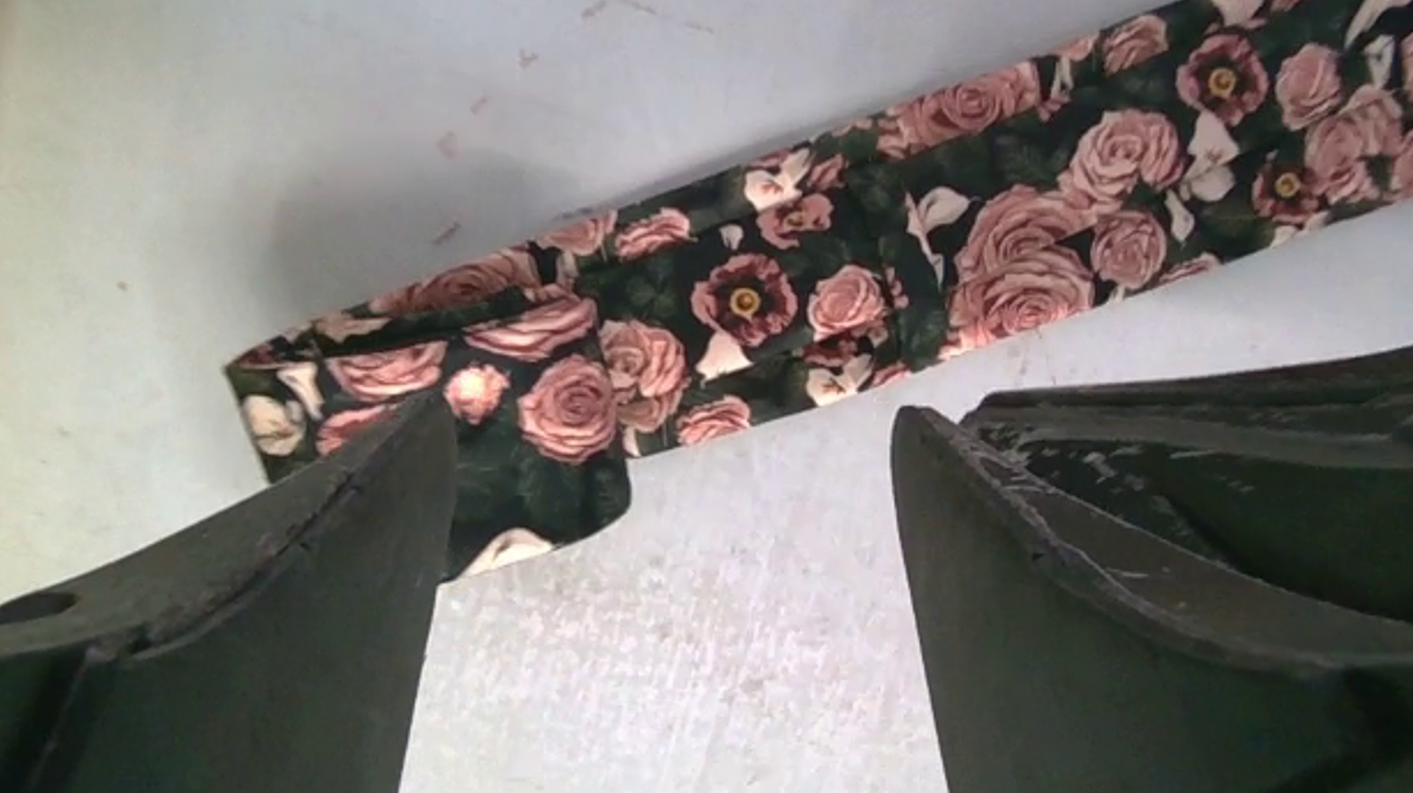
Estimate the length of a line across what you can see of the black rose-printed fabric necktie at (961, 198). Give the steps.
True size: about 6.3 cm
Edge pixels: (924, 98), (1012, 334)
Size in the image = sqrt((1012 - 924)^2 + (334 - 98)^2) = 252 px
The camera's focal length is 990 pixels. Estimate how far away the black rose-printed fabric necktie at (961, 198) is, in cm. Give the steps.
Depth = focal length * true size / size in the image = 990 * 6.3 / 252 = 24.8 cm
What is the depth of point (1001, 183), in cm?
24.2
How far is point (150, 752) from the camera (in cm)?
6.7
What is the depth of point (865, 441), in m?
0.26
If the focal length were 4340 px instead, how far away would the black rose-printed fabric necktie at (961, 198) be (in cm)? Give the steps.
Depth = focal length * true size / size in the image = 4340 * 6.3 / 252 = 108.5 cm
